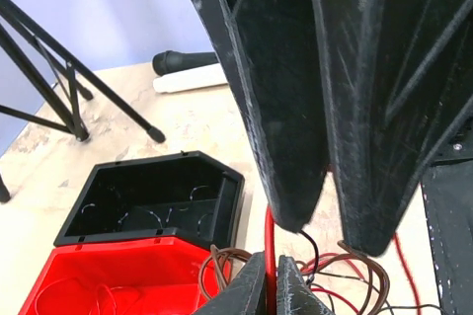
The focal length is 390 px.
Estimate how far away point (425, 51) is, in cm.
8.9
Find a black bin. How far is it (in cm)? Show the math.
Position in the image: (182, 195)
Opposite edges: (78, 198), (240, 200)
Size in the image = sqrt((240 - 78)**2 + (200 - 198)**2) = 162 px
Actual size ~ 18.5 cm
Distance from the camera = focal length * actual size / size in the image = 390 * 18.5 / 162 = 44.5 cm
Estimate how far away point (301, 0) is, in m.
0.109
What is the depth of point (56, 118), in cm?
72.5
